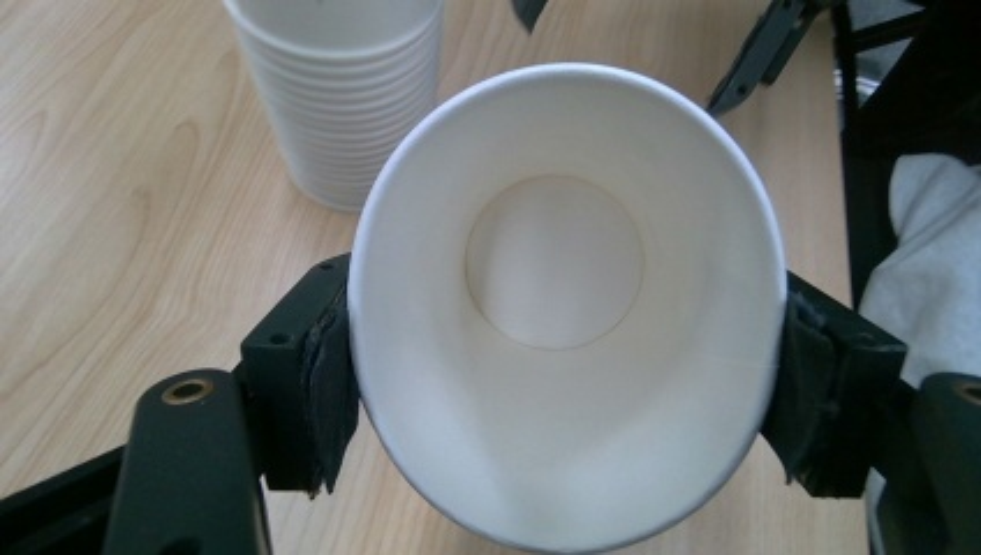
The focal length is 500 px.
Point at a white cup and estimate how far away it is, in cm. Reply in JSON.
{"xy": [568, 294], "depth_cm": 13.1}
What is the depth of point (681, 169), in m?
0.088
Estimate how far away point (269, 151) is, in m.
0.246
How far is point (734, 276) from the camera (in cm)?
8.7
